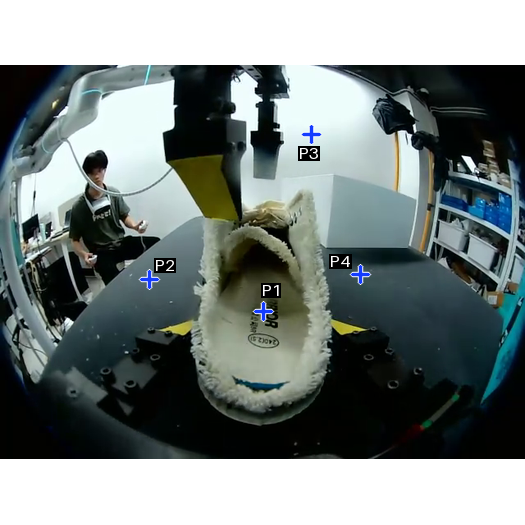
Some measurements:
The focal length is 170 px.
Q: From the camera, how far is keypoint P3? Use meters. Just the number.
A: 1.206
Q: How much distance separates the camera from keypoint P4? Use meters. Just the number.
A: 0.223
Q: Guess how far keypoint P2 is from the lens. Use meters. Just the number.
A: 0.192
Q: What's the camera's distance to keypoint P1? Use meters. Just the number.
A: 0.117
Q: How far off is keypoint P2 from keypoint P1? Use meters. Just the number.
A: 0.170
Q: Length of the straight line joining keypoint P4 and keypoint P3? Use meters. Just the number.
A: 1.542
